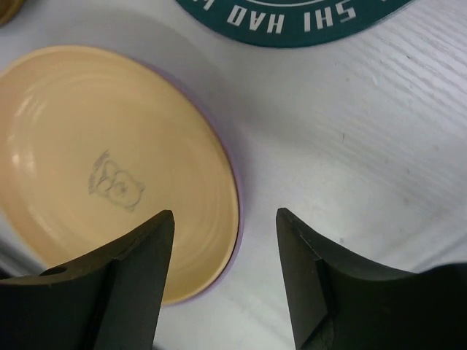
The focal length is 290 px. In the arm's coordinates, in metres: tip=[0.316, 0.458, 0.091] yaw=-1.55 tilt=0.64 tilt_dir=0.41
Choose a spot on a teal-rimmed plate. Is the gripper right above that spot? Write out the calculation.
Teal-rimmed plate: at (292, 18)
Spot straight below the gripper: (241, 193)
Offset right in the picture ≈ 0.027 m
Offset up in the picture ≈ 0.096 m
Picture right, in the arm's axes = (cos(yaw), sin(yaw)) = (cos(-1.55), sin(-1.55)) = (0.021, -1.000)
Picture up, in the arm's axes = (-sin(yaw), cos(yaw)) = (1.000, 0.021)
Move = offset right · picture right + offset up · picture up = 0.027 · (0.021, -1.000) + 0.096 · (1.000, 0.021) = (0.097, -0.025) m
Target = tip + move = (0.316, 0.458) + (0.097, -0.025) = (0.413, 0.433) m
Length of the move = √(0.097² + (-0.025)²) = 0.100 m
Lined up (within 0.02 m)? 0.100 ≥ 0.02, so no
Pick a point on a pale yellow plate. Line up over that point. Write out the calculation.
Pale yellow plate: at (109, 175)
Spot straight below the gripper: (241, 193)
Offset right in the picture ≈ -0.116 m
Offset up in the picture ≈ -0.002 m
Picture right, in the arm's axes = (cos(yaw), sin(yaw)) = (cos(-1.55), sin(-1.55)) = (0.021, -1.000)
Picture up, in the arm's axes = (-sin(yaw), cos(yaw)) = (1.000, 0.021)
Move = offset right · picture right + offset up · picture up = -0.116 · (0.021, -1.000) + (-0.002) · (1.000, 0.021) = (-0.004, 0.116) m
Target = tip + move = (0.316, 0.458) + (-0.004, 0.116) = (0.312, 0.574) m
Length of the move = √((-0.004)² + 0.116²) = 0.116 m
Already lined up (within 0.02 m)? 0.116 ≥ 0.02, so no
